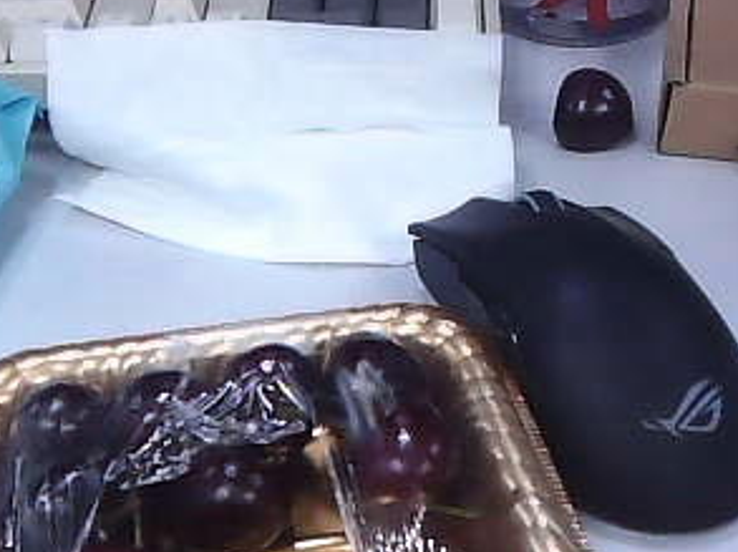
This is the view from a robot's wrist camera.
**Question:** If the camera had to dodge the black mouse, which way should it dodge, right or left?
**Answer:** left

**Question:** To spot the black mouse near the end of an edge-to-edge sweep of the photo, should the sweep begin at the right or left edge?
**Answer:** left

